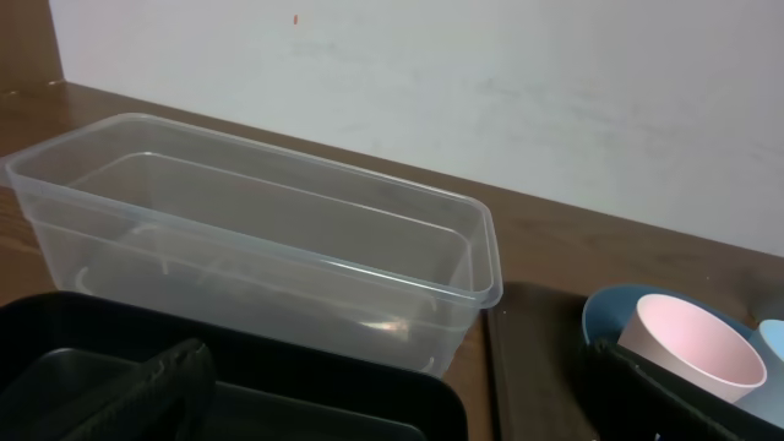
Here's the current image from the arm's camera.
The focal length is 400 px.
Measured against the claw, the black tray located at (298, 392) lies left.
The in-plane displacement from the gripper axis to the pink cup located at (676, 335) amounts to 20 centimetres right and 12 centimetres down.
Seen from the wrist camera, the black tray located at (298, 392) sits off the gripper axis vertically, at 14 centimetres down.
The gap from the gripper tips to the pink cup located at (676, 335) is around 28 centimetres.
